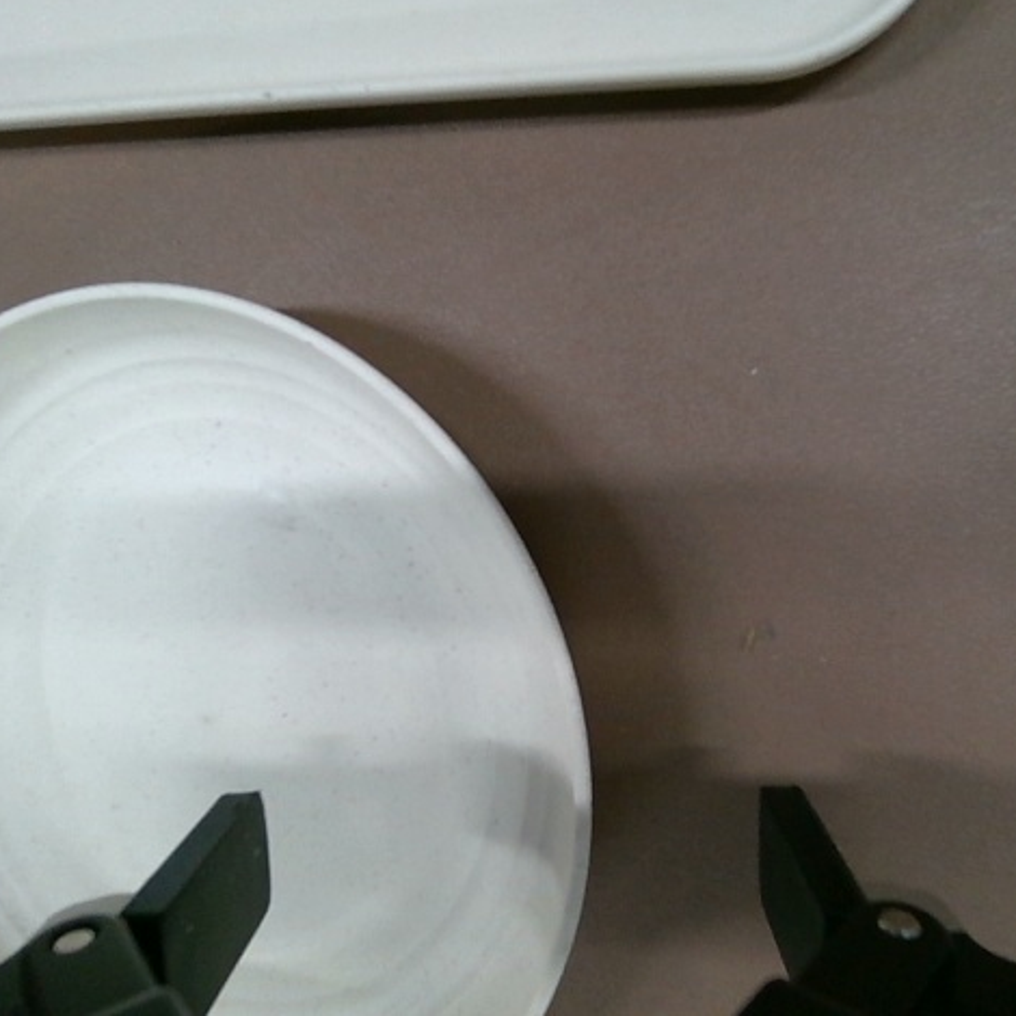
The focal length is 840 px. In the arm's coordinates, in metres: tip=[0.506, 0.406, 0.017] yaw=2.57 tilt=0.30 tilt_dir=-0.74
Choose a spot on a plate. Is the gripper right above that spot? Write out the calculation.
Plate: at (199, 671)
Spot straight below the gripper: (526, 790)
Gap right in the picture ≈ -0.086 m
Gap up in the picture ≈ 0.017 m
Picture right, in the arm's axes = (cos(yaw), sin(yaw)) = (cos(2.57), sin(2.57)) = (-0.841, 0.541)
Picture up, in the arm's axes = (-sin(yaw), cos(yaw)) = (-0.541, -0.841)
Move = gap right * picture right + gap up * picture up = -0.086 * (-0.841, 0.541) + 0.017 * (-0.541, -0.841) = (0.063, -0.061) m
New position = tip + move = (0.506, 0.406) + (0.063, -0.061) = (0.569, 0.345) m
Distance to move = sqrt(0.063^2 + (-0.061)^2) = 0.088 m
Lined up (within 0.02 m)? 0.088 >= 0.02, so no
